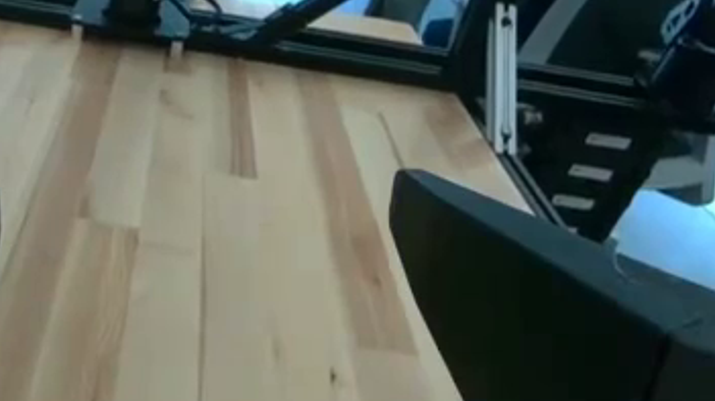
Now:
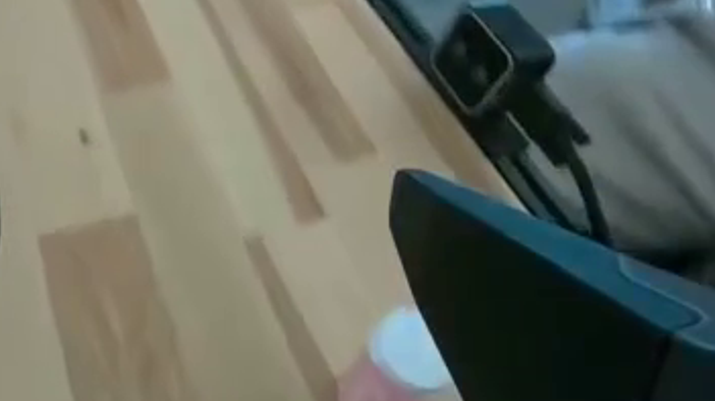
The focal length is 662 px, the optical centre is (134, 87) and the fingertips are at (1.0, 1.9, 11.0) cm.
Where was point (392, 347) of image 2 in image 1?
out of view
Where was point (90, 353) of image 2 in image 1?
out of view
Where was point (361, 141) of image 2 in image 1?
out of view
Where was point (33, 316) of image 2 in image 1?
out of view
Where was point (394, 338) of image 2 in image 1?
out of view
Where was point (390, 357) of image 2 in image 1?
out of view
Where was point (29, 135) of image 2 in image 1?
[286, 358]
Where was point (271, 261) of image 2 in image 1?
out of view
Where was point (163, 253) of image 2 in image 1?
out of view
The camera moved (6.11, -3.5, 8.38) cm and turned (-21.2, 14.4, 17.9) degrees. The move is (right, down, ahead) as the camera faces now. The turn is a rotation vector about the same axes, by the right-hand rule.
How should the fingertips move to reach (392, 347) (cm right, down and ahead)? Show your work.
In image 1: out of view, so can't triangulate
Depth by eye: about 21.4 cm
Right of the camera = (x - centre x) * depth / focal length = (392 - 134) * 21.4 / 662 = 8.3 cm
Down from the camera = (y - centre y) * depth / focal length = (347 - 87) * 21.4 / 662 = 8.4 cm
Offset = (right, down, depth) - fingertips = (8.3, 8.4, 21.4) - (1.0, 1.9, 11.0) = (7.3, 6.5, 10.4) cm
Between the fingers? no
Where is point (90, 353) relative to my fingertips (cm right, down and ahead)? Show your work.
In image 1: out of view, so can't triangulate
Depth by eye: about 26.6 cm
Right of the camera = (x - centre x) * depth / focal length = (90 - 134) * 26.6 / 662 = -1.8 cm
Down from the camera = (y - centre y) * depth / focal length = (353 - 87) * 26.6 / 662 = 10.7 cm
Offset = (right, down, depth) - fingertips = (-1.8, 10.7, 26.6) - (1.0, 1.9, 11.0) = (-2.8, 8.8, 15.6) cm
Between the fingers? no
